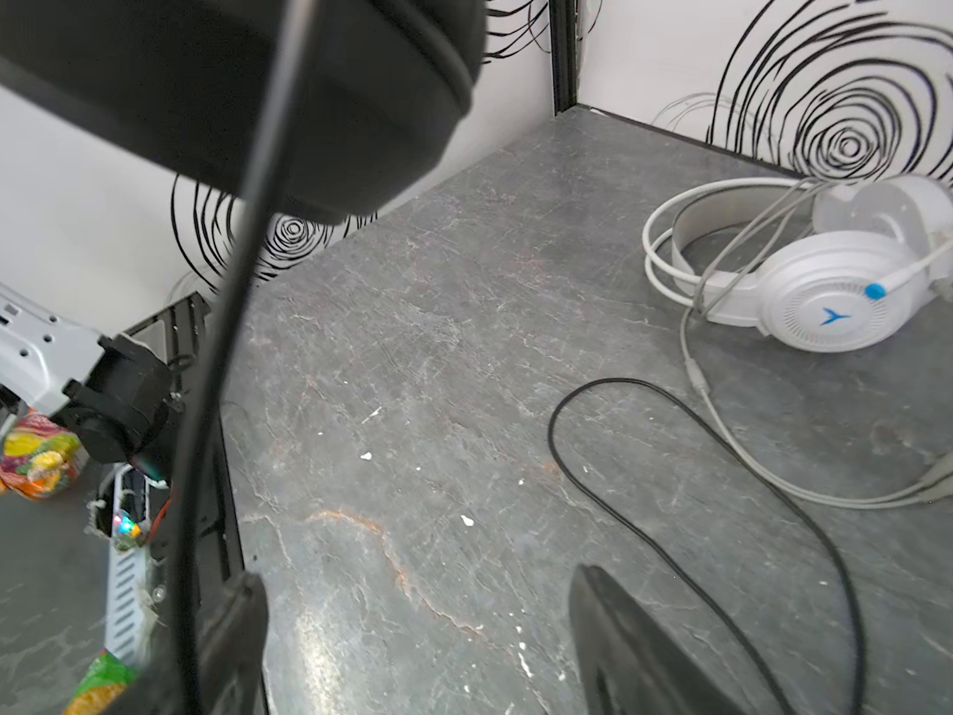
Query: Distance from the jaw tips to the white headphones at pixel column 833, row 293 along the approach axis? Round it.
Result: About 9 inches.
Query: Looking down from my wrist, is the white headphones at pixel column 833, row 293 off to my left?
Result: No.
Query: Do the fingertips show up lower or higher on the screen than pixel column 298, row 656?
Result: In the photo, the fingertips appear higher than pixel column 298, row 656.
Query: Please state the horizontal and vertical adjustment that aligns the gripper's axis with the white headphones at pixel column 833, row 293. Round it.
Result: Right: 12 inches and down: 1 inch.
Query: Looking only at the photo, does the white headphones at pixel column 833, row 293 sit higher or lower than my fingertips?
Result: In the photo, the white headphones at pixel column 833, row 293 appears higher than the fingertips.
